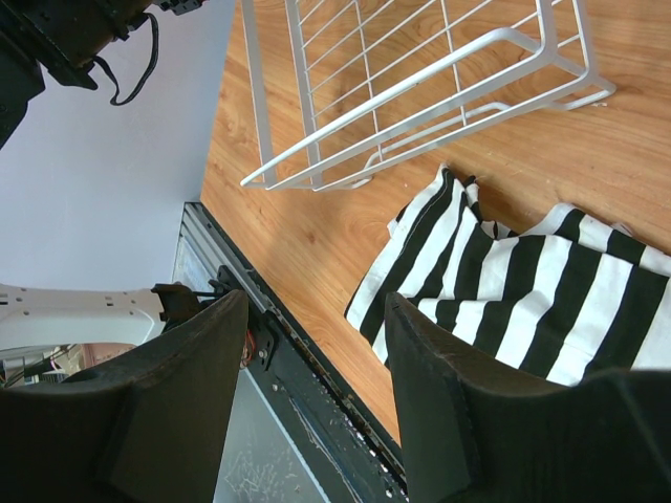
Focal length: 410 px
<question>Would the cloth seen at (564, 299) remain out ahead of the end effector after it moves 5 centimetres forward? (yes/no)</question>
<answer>Yes.</answer>
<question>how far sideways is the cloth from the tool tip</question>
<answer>16.5 centimetres to the right.</answer>
